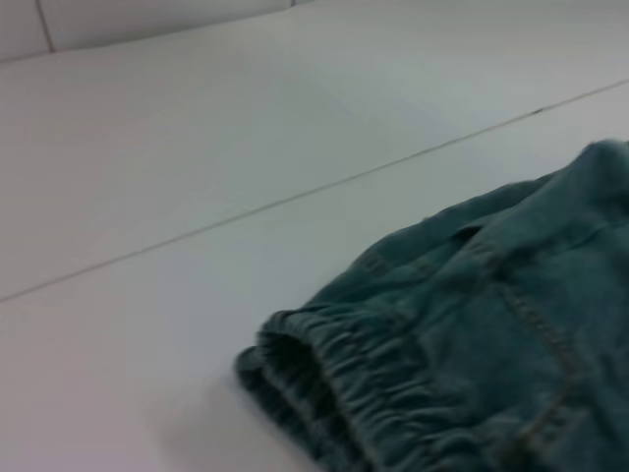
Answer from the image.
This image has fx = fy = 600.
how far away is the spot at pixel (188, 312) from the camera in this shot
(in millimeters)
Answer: 343 millimeters.
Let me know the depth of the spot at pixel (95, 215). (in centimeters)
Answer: 44.6 centimeters.
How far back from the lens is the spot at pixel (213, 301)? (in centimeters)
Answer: 34.9 centimeters.
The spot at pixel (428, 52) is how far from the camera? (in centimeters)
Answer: 73.5 centimeters.
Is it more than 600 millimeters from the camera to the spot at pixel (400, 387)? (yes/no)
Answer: No.
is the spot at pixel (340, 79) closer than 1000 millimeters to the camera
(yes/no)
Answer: Yes.
